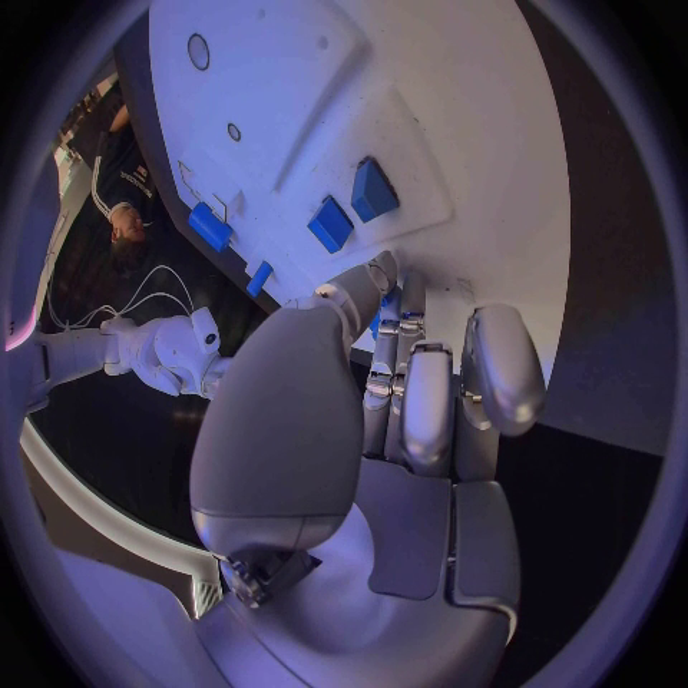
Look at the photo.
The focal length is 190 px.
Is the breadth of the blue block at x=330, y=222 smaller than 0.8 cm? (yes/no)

no

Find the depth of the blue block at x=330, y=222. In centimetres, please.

10.0

